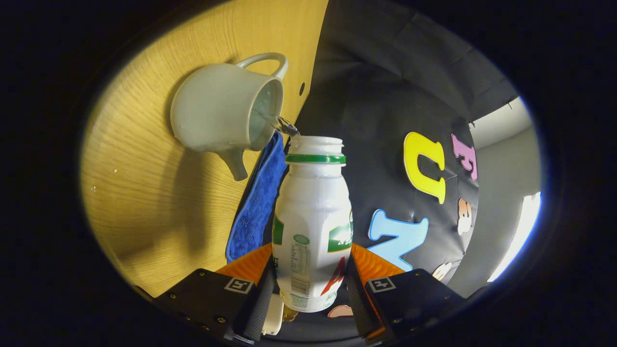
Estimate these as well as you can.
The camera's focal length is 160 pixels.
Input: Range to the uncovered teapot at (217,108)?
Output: 6.3 centimeters
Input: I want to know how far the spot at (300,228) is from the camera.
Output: 8.2 centimeters
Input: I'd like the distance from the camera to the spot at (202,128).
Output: 6.7 centimeters
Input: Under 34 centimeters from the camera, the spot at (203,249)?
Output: Yes
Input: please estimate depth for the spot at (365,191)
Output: 48.9 centimeters
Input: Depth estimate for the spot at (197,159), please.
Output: 12.4 centimeters
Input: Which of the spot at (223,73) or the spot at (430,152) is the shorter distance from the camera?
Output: The spot at (223,73)
